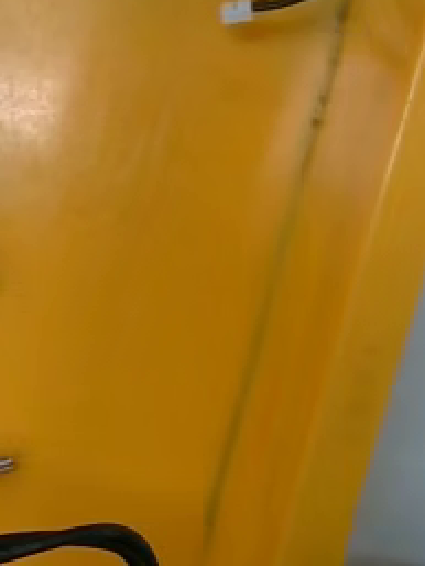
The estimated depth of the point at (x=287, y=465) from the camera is 21 centimetres.
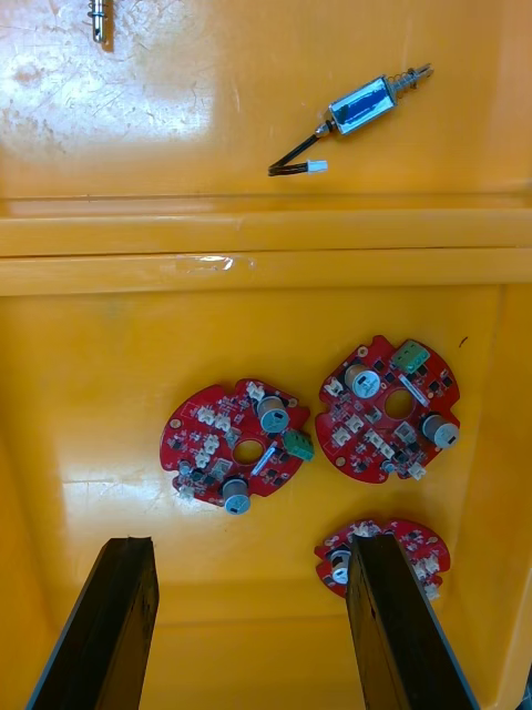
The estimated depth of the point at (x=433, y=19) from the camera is 20 centimetres.
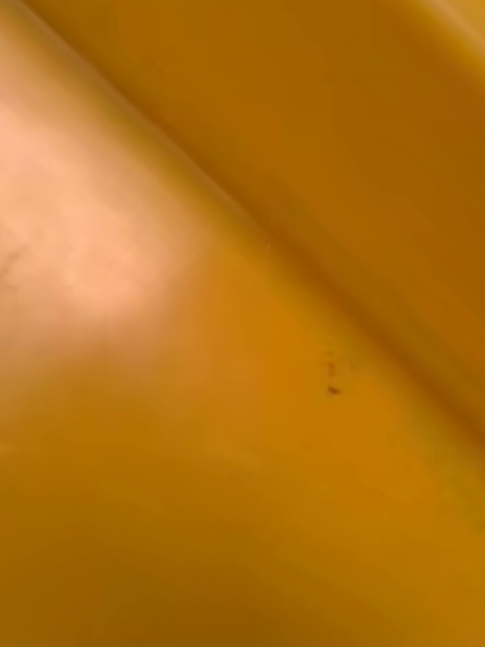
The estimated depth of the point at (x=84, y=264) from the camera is 14 centimetres.
